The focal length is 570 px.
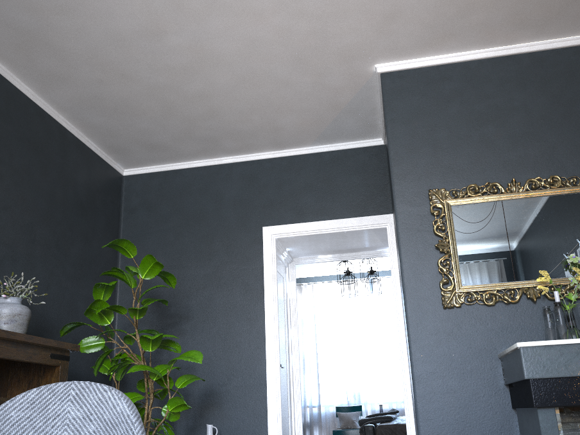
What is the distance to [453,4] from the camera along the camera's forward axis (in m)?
3.45

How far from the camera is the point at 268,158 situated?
5250mm

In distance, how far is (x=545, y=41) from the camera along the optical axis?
12.5 ft

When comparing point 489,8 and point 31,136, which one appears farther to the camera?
point 31,136

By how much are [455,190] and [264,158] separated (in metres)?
2.13

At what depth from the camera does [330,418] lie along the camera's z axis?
874 centimetres

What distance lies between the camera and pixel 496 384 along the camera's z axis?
10.6 feet

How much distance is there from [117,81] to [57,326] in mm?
1826

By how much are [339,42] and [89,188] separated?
246cm

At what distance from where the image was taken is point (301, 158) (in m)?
5.19

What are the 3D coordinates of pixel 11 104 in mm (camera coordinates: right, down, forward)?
(-1902, -774, 3942)

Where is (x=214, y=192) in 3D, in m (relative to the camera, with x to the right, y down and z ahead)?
(-0.69, -0.23, 5.25)

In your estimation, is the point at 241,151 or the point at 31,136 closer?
the point at 31,136

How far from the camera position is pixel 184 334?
4.87 metres

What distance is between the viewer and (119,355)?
3.89 m

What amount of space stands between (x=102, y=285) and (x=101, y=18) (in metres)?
1.72

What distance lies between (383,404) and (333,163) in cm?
498

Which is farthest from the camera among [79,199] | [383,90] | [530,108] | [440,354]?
[79,199]

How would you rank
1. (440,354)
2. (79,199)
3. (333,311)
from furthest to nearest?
(333,311), (79,199), (440,354)

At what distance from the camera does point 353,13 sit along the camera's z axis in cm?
349

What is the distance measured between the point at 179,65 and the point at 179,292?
2.02m

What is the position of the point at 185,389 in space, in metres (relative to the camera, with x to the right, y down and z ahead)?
(-0.87, 1.43, 4.71)

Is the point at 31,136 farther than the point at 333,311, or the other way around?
the point at 333,311
